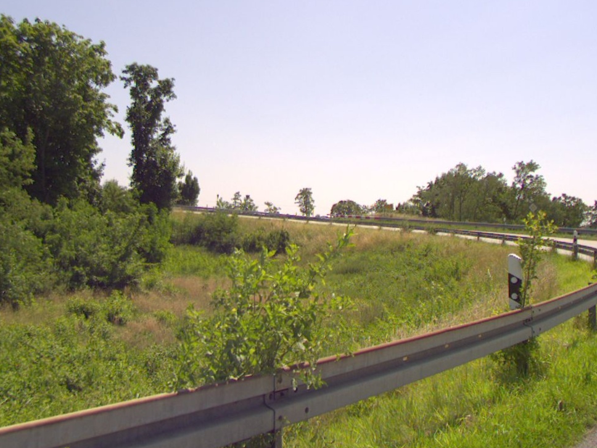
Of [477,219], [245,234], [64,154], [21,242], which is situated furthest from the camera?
[477,219]

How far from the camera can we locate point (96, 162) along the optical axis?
4848cm

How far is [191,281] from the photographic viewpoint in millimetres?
37025

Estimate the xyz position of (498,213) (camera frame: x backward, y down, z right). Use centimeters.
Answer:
(-6554, -103, 2015)

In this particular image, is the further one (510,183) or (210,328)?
(510,183)

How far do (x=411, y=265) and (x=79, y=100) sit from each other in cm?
2521

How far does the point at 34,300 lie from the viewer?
26448 mm

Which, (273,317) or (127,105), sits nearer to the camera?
(273,317)

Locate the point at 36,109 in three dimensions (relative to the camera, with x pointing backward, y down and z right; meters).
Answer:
(-40.03, -7.54, -17.92)

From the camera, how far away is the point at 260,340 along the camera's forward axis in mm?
19246

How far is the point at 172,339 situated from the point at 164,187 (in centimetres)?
3412

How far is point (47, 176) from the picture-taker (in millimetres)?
39827

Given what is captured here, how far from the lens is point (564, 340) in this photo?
814 cm

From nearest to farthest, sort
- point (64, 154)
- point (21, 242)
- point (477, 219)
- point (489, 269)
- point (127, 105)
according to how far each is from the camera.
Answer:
point (489, 269), point (21, 242), point (64, 154), point (127, 105), point (477, 219)

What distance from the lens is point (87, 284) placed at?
30493 millimetres

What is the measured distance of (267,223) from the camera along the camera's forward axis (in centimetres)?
6704

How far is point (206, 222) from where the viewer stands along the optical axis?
2883 inches

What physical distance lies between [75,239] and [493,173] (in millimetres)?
48825

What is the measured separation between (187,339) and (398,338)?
8.65 metres

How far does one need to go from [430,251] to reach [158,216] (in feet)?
67.5

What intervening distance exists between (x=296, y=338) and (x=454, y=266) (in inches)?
540

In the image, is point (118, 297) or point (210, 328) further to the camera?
point (118, 297)

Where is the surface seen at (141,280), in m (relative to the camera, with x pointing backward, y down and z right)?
(-31.17, 2.85, -8.22)
